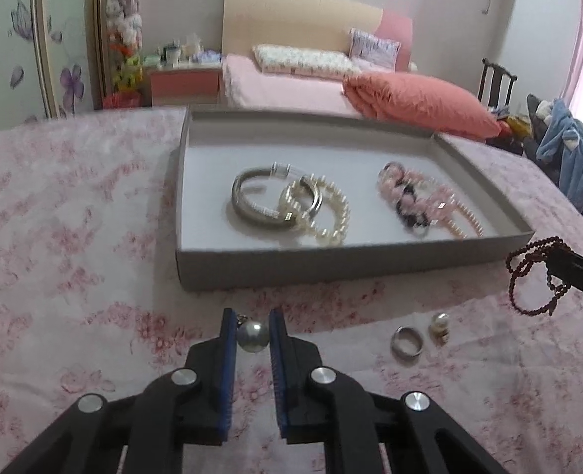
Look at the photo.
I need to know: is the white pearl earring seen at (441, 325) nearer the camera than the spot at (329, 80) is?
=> yes
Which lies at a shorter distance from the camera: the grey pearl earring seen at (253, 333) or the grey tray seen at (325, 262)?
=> The grey pearl earring is closer.
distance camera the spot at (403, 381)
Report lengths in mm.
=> About 154 mm from the camera.
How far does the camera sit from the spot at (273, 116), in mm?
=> It's about 320 mm away.
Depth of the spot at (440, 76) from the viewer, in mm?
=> 2335 mm, roughly.
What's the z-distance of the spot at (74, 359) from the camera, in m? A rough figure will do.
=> Maybe 0.12 m.
